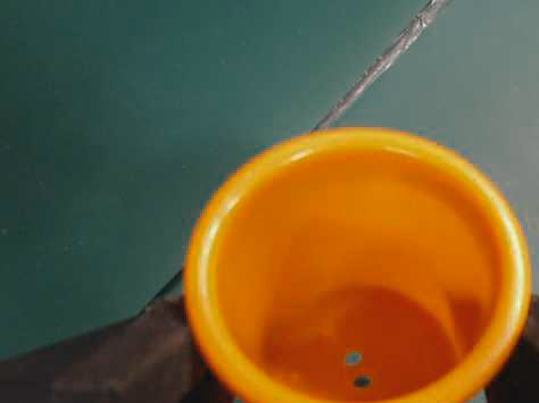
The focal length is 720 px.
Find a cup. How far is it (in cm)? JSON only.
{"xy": [357, 277], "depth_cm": 15.6}
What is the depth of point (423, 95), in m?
0.220
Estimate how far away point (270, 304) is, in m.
0.148
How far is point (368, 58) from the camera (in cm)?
22.9
